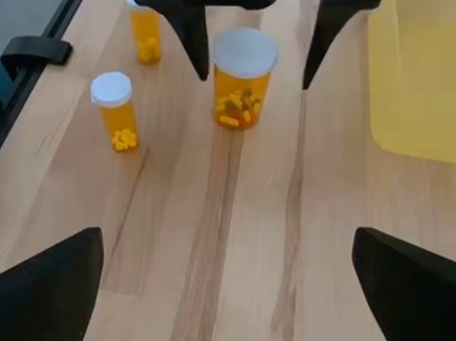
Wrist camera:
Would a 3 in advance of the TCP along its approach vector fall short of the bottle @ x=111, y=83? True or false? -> true
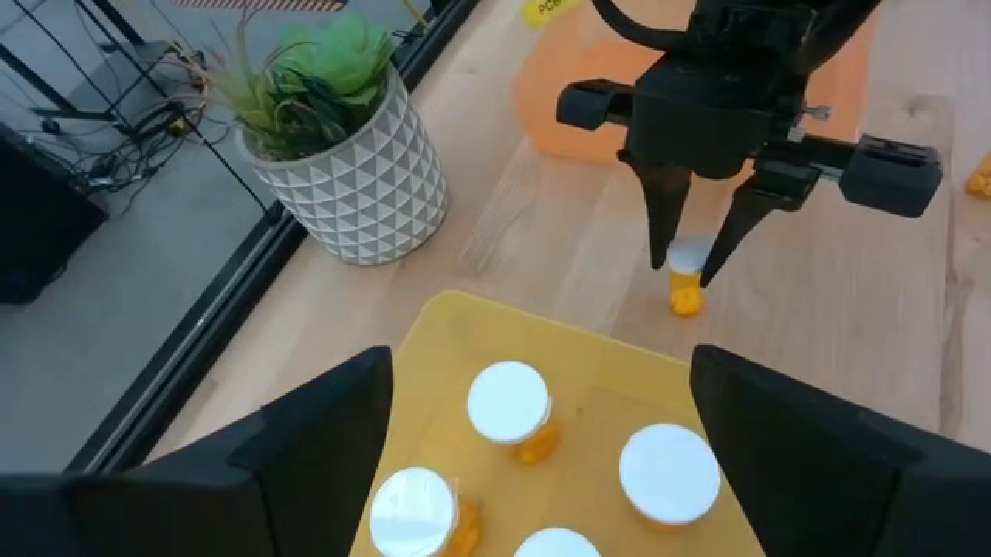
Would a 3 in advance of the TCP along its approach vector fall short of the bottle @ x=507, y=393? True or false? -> true
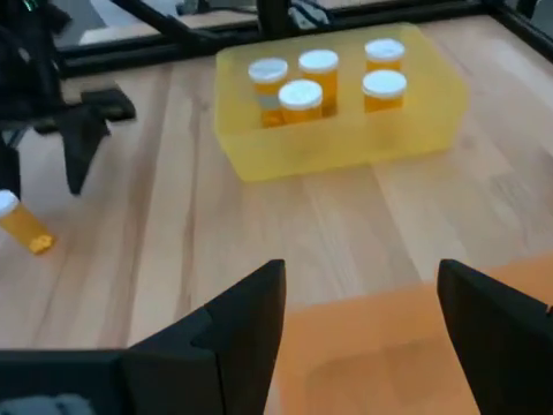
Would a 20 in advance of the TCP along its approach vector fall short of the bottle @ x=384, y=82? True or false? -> false
